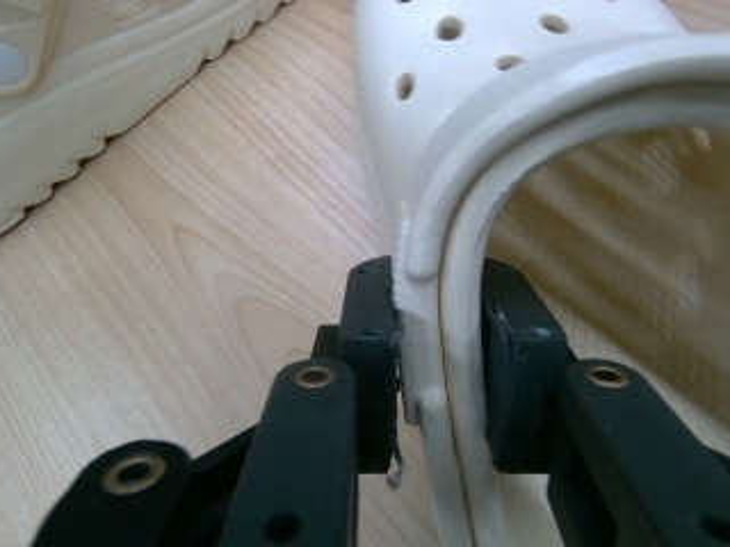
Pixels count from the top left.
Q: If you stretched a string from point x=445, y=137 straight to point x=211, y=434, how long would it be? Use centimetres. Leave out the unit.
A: 13.5
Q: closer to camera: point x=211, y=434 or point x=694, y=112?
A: point x=694, y=112
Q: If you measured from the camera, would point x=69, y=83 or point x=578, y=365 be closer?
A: point x=578, y=365
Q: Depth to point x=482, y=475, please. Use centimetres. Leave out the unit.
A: 8.7
